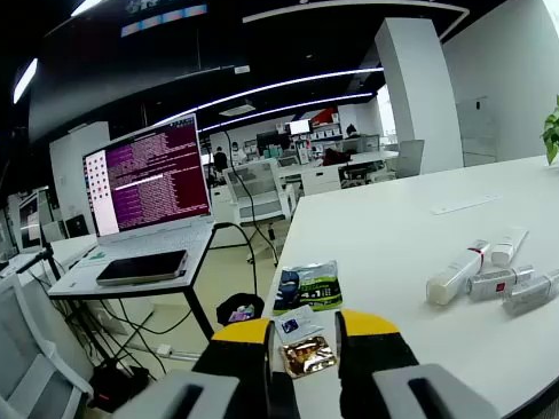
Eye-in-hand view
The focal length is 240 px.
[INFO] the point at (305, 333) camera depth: 31.6 centimeters
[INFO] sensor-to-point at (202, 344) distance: 135.9 centimeters
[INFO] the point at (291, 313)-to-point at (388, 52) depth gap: 227.2 centimeters
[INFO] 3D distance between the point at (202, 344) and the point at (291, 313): 133.6 centimeters
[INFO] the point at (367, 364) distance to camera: 6.7 centimeters
